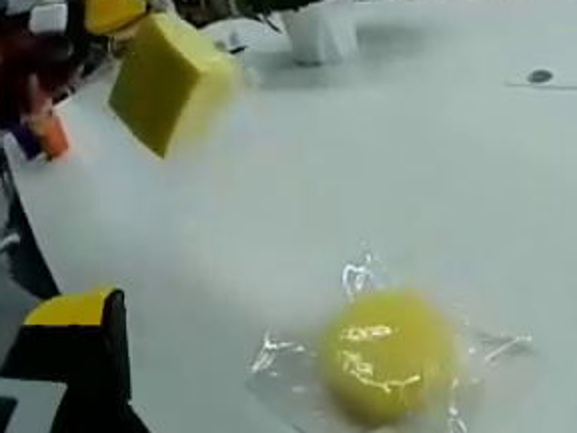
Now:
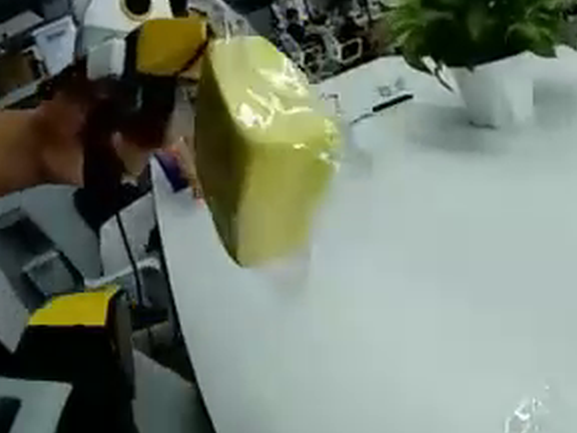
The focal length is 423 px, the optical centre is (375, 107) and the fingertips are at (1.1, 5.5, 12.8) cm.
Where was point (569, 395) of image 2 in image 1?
[402, 254]
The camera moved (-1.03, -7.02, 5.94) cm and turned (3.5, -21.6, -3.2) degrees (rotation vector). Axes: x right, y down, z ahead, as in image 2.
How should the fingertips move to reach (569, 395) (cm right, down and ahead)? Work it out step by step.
In image 1: (402, 254)
Lens distortion: too large to triangulate
Depth by eye ≈ 23.5 cm
Right of the camera ≈ 14.4 cm
Down from the camera ≈ 21.5 cm
Offset = (right, down, depth) − fingertips = (14.4, 21.5, 23.5) − (1.1, 5.5, 12.8) = (13.3, 16.0, 10.7) cm
Between the fingers? no
